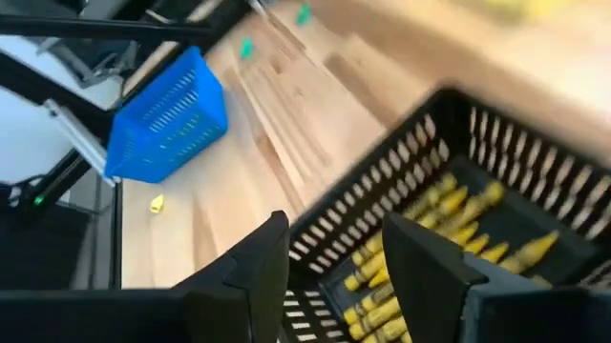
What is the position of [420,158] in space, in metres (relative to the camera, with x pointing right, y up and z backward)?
(0.064, 0.007, -0.184)

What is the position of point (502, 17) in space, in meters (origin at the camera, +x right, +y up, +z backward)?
(0.142, 0.115, -0.229)

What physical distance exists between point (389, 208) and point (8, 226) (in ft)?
2.245

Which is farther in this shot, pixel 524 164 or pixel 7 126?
pixel 7 126

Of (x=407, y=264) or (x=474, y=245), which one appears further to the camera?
(x=474, y=245)

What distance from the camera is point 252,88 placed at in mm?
369

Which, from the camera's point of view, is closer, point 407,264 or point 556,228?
point 407,264

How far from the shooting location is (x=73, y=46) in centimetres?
210.0

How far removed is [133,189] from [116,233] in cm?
6.2

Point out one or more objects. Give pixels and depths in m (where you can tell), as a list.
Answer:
- blue basket (168,120)
- black basket (383,206): 0.192 m
- yellow crayons (451,202): 0.182 m

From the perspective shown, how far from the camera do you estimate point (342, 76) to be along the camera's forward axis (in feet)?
0.966

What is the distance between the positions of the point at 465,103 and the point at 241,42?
364 mm

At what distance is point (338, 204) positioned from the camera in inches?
7.00

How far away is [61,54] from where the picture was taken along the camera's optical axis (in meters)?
2.074

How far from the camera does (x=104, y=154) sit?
456mm

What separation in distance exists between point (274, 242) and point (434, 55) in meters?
0.230

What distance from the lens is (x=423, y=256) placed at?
0.247 ft

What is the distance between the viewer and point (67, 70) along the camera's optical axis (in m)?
2.191
